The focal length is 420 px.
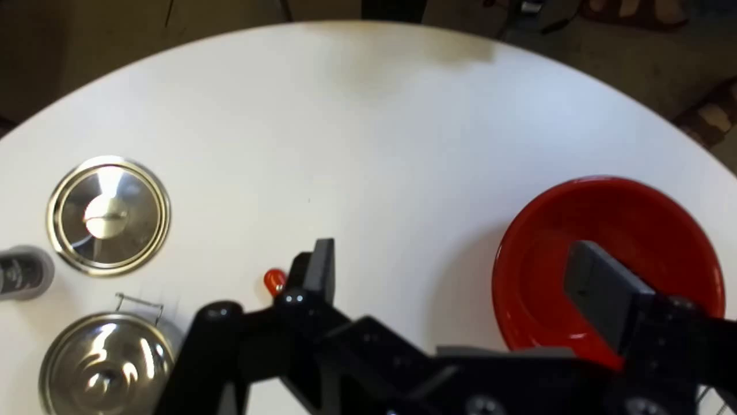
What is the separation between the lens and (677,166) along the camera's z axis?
36.3 centimetres

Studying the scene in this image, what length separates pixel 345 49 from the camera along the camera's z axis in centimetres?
36.9

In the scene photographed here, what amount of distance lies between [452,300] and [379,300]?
0.198 ft

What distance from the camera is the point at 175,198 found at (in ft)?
1.184

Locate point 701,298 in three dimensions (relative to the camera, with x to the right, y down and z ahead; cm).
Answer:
(23.3, 6.2, 29.7)

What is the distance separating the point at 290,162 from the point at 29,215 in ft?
0.741

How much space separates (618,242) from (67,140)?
47.1 centimetres

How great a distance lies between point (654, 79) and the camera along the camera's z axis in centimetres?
114.4

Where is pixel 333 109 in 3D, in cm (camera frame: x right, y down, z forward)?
(-3.2, -8.7, 36.6)

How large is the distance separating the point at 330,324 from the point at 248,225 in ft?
0.894

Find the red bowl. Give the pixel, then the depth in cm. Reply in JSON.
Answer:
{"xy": [657, 248], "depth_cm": 32.1}

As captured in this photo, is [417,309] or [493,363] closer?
[493,363]

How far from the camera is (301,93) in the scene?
36.7cm

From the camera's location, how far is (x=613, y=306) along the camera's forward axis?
0.131 metres

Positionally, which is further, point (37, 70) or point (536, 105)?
point (37, 70)

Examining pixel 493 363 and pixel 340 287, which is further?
pixel 340 287

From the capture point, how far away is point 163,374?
314 mm

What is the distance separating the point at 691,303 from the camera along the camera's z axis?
117 mm
